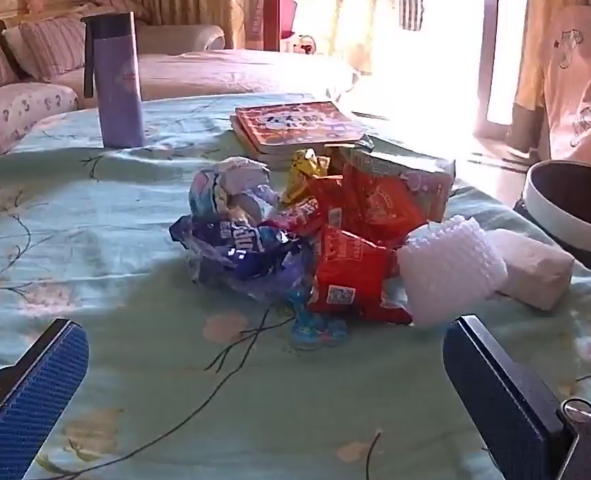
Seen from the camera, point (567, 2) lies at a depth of 1.59 m.
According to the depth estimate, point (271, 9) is 2.42 m from the camera.
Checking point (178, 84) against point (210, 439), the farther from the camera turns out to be point (178, 84).
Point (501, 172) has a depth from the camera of 1.86 m.
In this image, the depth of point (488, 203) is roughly 0.43 m.
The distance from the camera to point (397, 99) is 2.94 m.
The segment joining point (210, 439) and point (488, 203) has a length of 0.36 m.
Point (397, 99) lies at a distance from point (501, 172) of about 1.31 m.
